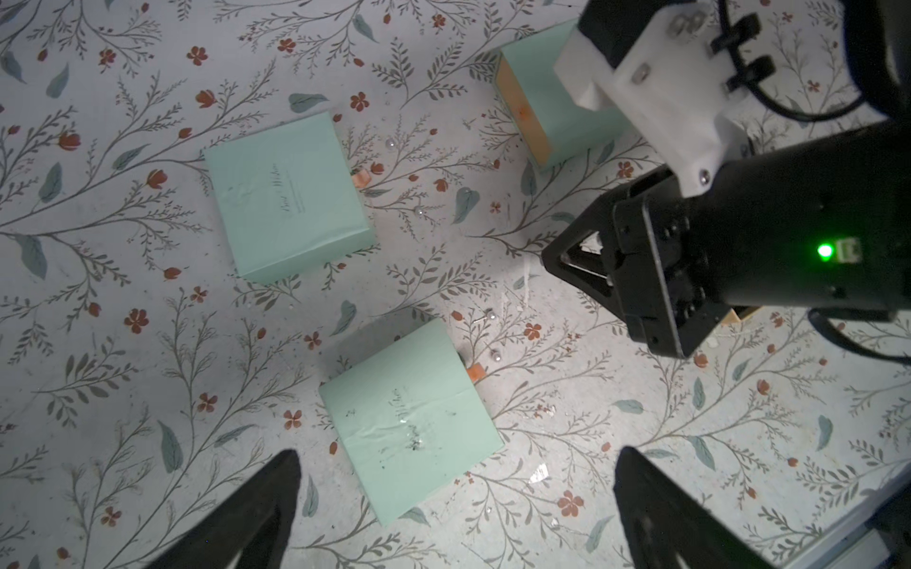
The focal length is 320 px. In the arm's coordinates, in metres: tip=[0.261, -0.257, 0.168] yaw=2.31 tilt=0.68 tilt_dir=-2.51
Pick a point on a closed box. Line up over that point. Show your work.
Closed box: pixel (408, 424)
Going straight down, the gripper lands at: (439, 405)
Error right in the picture ≈ -0.019 m
Error up in the picture ≈ -0.011 m
Picture right, in the arm's axes = (cos(yaw), sin(yaw)) = (cos(2.31), sin(2.31)) = (-0.674, 0.739)
Picture up, in the arm's axes = (-sin(yaw), cos(yaw)) = (-0.739, -0.674)
Move = error right · picture right + error up · picture up = -0.019 · (-0.674, 0.739) + (-0.011) · (-0.739, -0.674) = (0.021, -0.007) m
Goal = tip + move = (0.261, -0.257) + (0.021, -0.007) = (0.282, -0.264) m
Distance to move = √(0.021² + (-0.007)²) = 0.022 m
Lined up before moving (within 0.02 m)? 0.022 ≥ 0.02, so no
